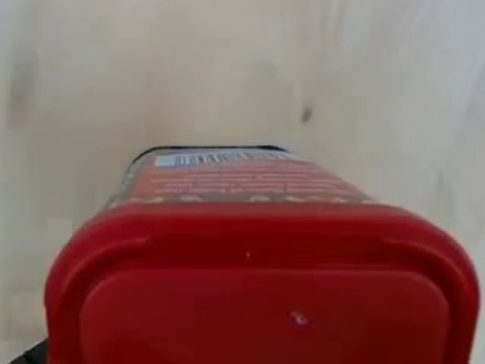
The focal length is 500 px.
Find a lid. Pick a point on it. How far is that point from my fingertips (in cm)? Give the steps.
Where the fingertips would meet: pixel (220, 316), depth ≈ 11.0 cm
Lid: pixel (263, 325), depth ≈ 5.4 cm
Ahead = object depth - fingertip depth = 5.4 - 11.0 = -5.6 cm
Right of the fingertips ≈ 0.0 cm
Down from the fingertips ≈ -0.9 cm
Distance = √(ahead² + right² + down²) = √((-5.6)² + 0.0² + (-0.9)²) = 5.7 cm
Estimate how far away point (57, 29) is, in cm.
14.6
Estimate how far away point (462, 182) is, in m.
0.165
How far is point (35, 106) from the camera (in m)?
0.154
